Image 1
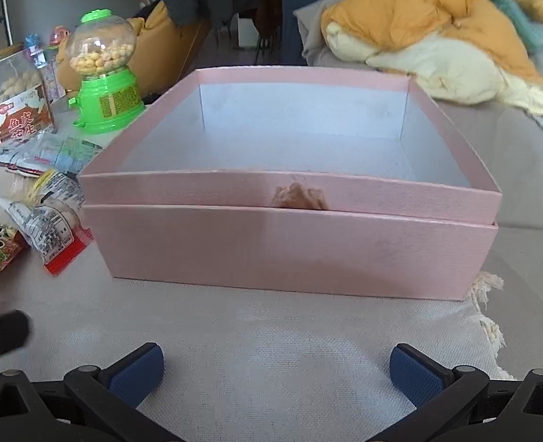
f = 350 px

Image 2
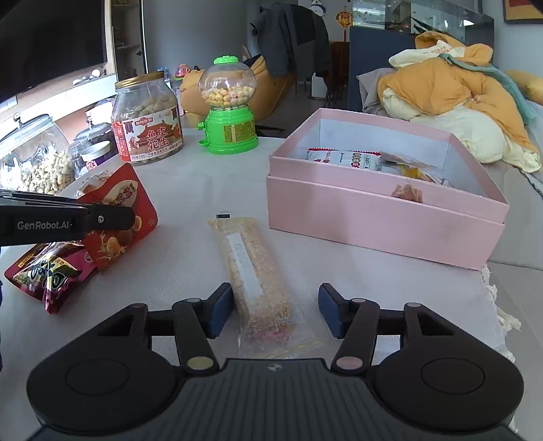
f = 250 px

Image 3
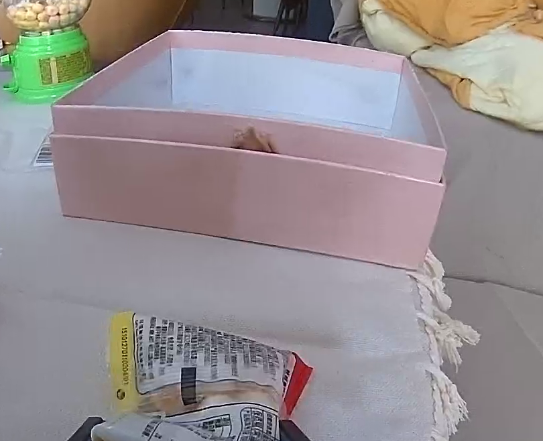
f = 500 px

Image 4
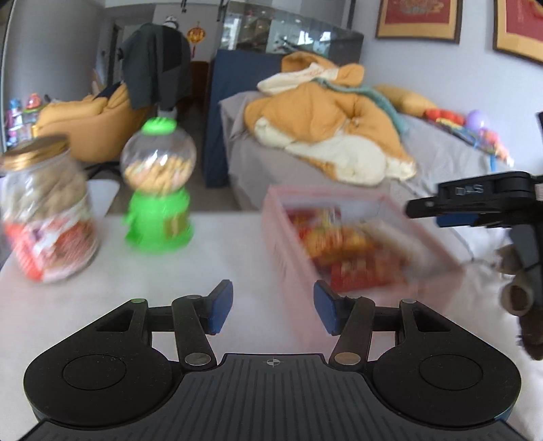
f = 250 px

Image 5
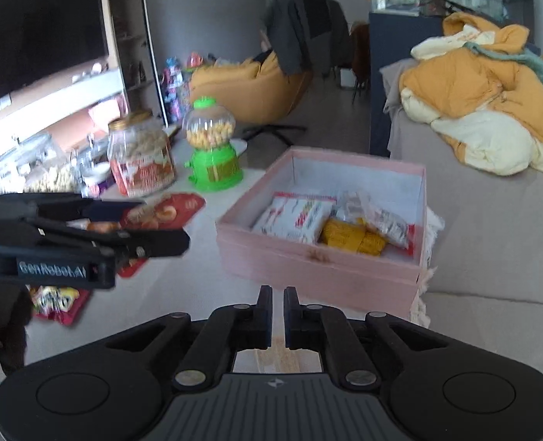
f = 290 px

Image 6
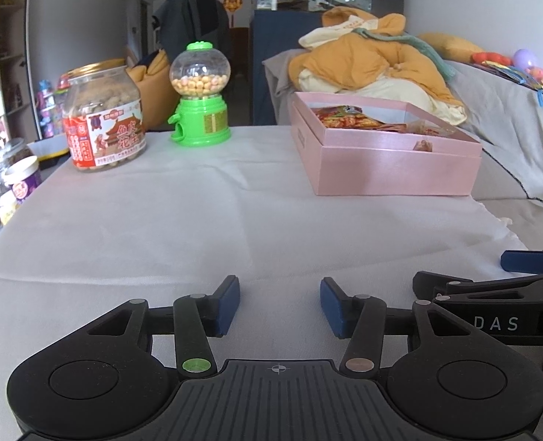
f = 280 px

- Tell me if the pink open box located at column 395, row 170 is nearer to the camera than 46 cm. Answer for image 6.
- yes
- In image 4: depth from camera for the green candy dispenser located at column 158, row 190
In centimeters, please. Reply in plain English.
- The z-distance from the camera to the green candy dispenser located at column 158, row 190 is 24.8 cm.
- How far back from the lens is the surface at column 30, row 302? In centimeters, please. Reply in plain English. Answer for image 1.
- The surface at column 30, row 302 is at a depth of 16.6 cm.
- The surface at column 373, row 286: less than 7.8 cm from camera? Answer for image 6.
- no
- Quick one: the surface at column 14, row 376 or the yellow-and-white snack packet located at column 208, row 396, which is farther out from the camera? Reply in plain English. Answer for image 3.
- From the camera's viewpoint, the farther of the yellow-and-white snack packet located at column 208, row 396 and the surface at column 14, row 376 is the surface at column 14, row 376.
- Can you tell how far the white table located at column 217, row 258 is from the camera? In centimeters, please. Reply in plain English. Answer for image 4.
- The white table located at column 217, row 258 is at a depth of 28.7 cm.
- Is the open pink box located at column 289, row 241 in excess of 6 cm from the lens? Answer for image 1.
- yes
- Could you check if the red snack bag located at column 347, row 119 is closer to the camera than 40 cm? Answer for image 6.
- yes
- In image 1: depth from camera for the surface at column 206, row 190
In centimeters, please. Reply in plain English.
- From the lens, the surface at column 206, row 190 is about 14.1 cm away.
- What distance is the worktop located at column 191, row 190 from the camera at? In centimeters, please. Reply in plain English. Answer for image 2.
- Along the camera's viewing axis, the worktop located at column 191, row 190 is 27.4 cm out.
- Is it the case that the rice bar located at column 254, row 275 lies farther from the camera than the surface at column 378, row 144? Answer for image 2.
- no
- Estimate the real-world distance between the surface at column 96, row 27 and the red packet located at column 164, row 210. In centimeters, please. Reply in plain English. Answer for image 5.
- Straight-line distance, the surface at column 96, row 27 to the red packet located at column 164, row 210: 249.2 cm.
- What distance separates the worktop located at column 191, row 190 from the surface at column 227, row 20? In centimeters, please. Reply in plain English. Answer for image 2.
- The actual distance between the worktop located at column 191, row 190 and the surface at column 227, row 20 is close to 452.5 cm.
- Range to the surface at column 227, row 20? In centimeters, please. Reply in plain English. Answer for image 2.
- The camera sees the surface at column 227, row 20 at a depth of 310.4 cm.
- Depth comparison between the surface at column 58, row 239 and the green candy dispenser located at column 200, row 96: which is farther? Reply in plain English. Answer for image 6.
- Of the surface at column 58, row 239 and the green candy dispenser located at column 200, row 96, the one with the larger depth is the green candy dispenser located at column 200, row 96.
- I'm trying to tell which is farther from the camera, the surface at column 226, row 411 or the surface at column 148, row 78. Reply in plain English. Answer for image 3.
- Between the surface at column 226, row 411 and the surface at column 148, row 78, the object deeper in the scene is the surface at column 148, row 78.
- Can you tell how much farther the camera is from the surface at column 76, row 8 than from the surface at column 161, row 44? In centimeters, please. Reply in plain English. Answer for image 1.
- The depth of the surface at column 76, row 8 minus the depth of the surface at column 161, row 44 comes out to 130.6 cm.
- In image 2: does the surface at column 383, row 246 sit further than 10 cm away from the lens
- yes
